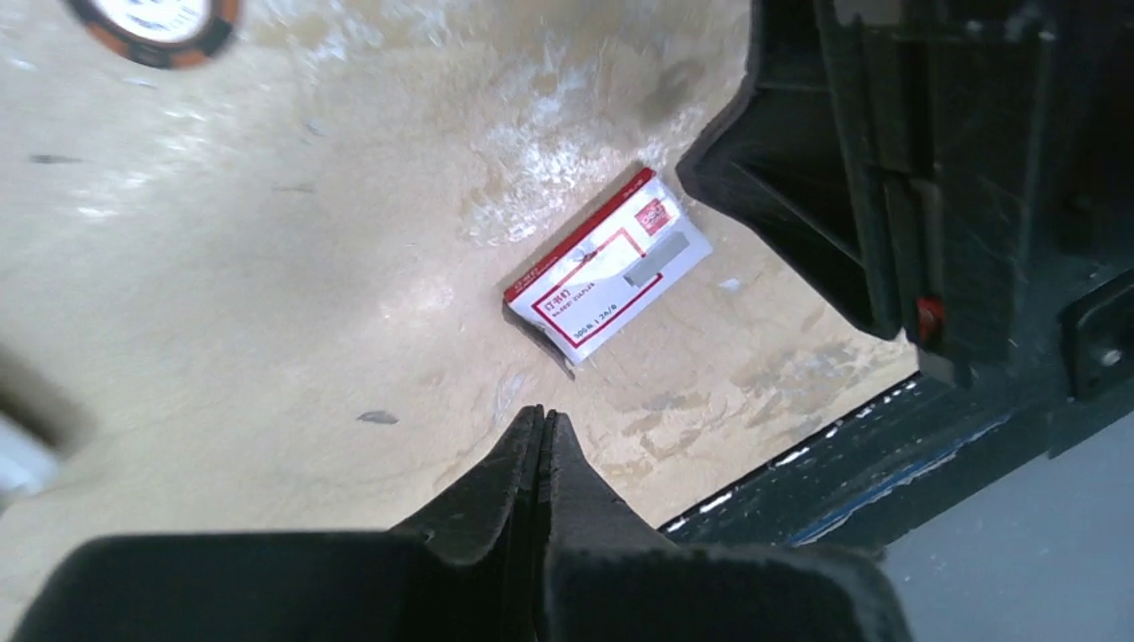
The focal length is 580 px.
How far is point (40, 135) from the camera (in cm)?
15.4
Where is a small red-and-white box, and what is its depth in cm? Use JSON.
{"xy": [635, 246], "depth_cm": 20.4}
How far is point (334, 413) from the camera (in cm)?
21.6
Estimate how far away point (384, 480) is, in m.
0.237
